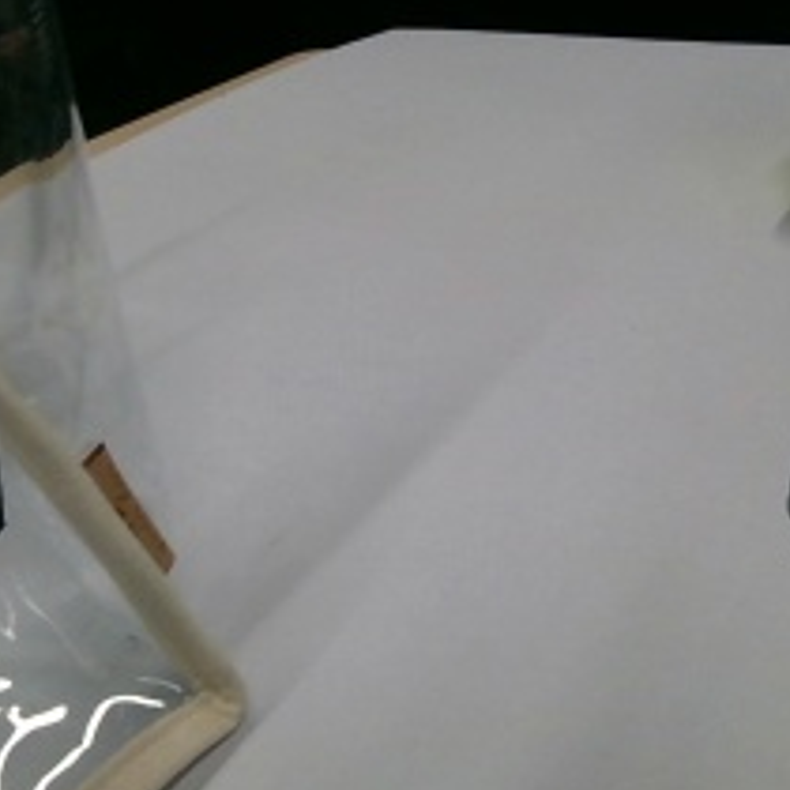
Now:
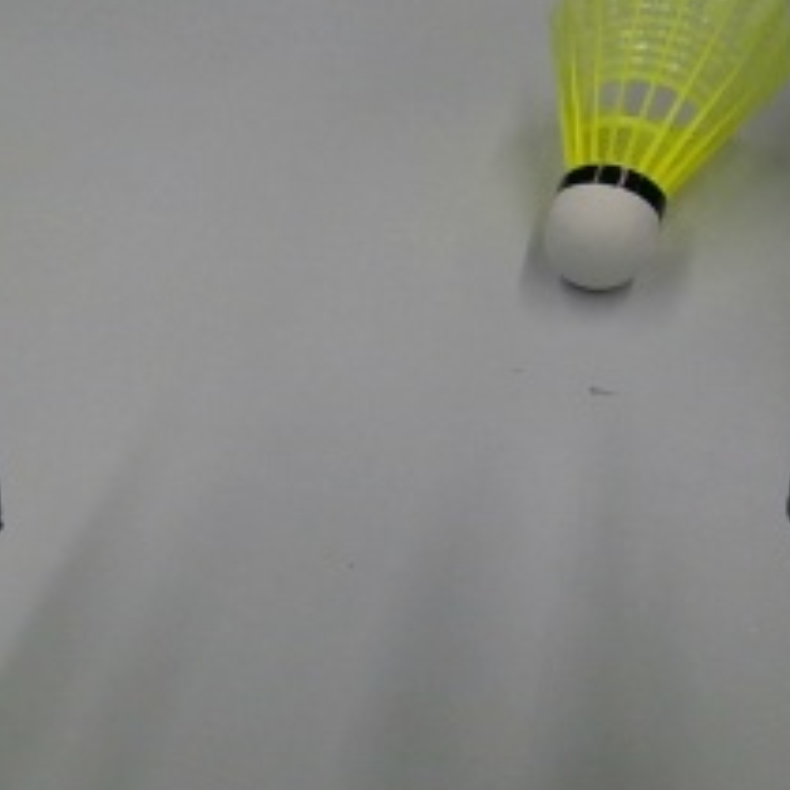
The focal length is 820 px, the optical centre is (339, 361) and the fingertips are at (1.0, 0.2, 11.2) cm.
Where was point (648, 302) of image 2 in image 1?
out of view
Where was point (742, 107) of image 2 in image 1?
out of view
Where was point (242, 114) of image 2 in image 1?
[583, 134]
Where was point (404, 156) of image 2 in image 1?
[703, 161]
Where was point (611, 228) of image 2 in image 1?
out of view
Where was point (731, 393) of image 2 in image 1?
out of view
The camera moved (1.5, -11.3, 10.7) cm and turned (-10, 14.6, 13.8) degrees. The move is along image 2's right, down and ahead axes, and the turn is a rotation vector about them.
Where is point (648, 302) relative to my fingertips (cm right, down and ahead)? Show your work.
Match in image 1: out of view, so can't triangulate
Depth ≈ 20.2 cm
Right of the camera = (x - centre x) * depth / focal length = (648 - 339) * 20.2 / 820 = 7.6 cm
Down from the camera = (y - centre y) * depth / focal length = (302 - 361) * 20.2 / 820 = -1.5 cm
Offset = (right, down, depth) - fingertips = (7.6, -1.5, 20.2) - (1.0, 0.2, 11.2) = (6.6, -1.7, 9.0) cm
If I closed now, would that point be between the fingertips? no
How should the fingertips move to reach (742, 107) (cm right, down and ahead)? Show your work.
Match in image 1: out of view, so can't triangulate
Depth ≈ 20.6 cm
Right of the camera = (x - centre x) * depth / focal length = (742 - 339) * 20.6 / 820 = 10.1 cm
Down from the camera = (y - centre y) * depth / focal length = (107 - 361) * 20.6 / 820 = -6.4 cm
Offset = (right, down, depth) - fingertips = (10.1, -6.4, 20.6) - (1.0, 0.2, 11.2) = (9.1, -6.6, 9.4) cm
If I closed now, would that point be between the fingertips? no
